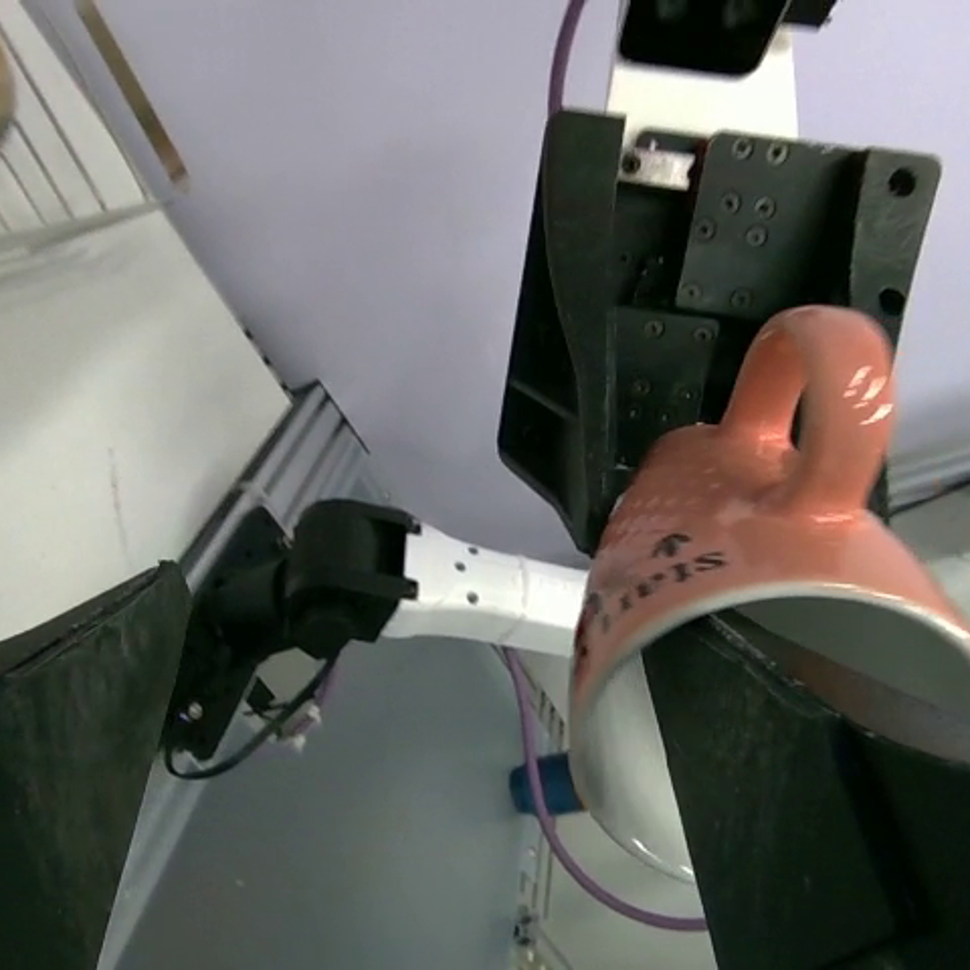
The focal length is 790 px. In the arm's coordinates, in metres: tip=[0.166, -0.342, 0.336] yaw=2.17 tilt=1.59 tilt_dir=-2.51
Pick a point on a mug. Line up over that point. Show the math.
Mug: pixel (752, 524)
Spot straight below the gripper: (410, 584)
Offset right in the image: about 0.006 m
Offset up in the image: about -0.007 m (as if seen from straight overhead; perspective puts the point's pixel above the landing spot)
Image right, in the arm's axes = (cos(yaw), sin(yaw)) = (cos(2.17), sin(2.17)) = (-0.564, 0.826)
Image up, in the arm's axes = (-sin(yaw), cos(yaw)) = (-0.826, -0.564)
Move = offset right * image right + offset up * image up = 0.006 * (-0.564, 0.826) + (-0.007) * (-0.826, -0.564) = (0.002, 0.009) m
Goal = tip + move = (0.166, -0.342) + (0.002, 0.009) = (0.168, -0.333) m
Length of the move = sqrt(0.002^2 + 0.009^2) = 0.009 m
Lined up already (within 0.02 m)? 0.009 < 0.02, so yes
